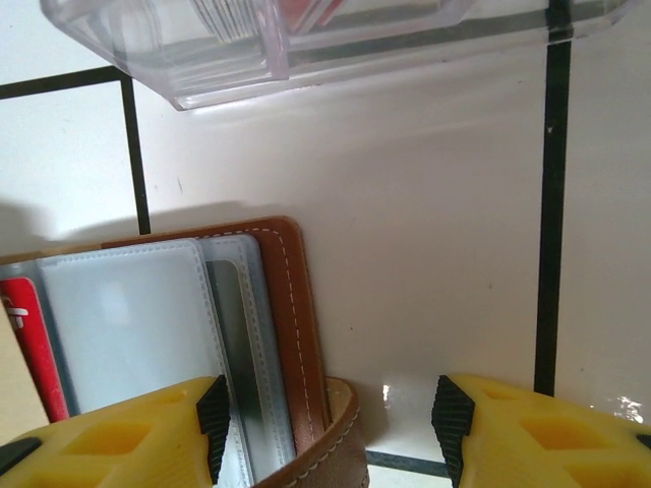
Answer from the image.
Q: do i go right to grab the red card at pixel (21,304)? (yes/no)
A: No
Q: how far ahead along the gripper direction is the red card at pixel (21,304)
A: About 2.6 cm
